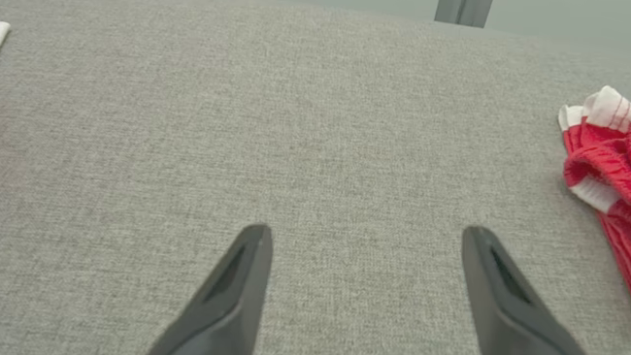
What depth does the camera see the point at 224,156 at?
214 mm.

At what distance from the camera does the point at 440,125 appear?
246 mm.

Check which of the point at 118,207 and the point at 91,352 is farther from the camera.
The point at 118,207.

What's the depth to the point at 89,152?
210 mm.

Find the real distance, not the image one, between the point at 440,125 and the point at 224,156.
111 mm.

How far off is the point at 559,288 from the point at 118,207?
172 mm.

Between the point at 233,303 and the point at 559,288, what's closest to the camera?
The point at 233,303.

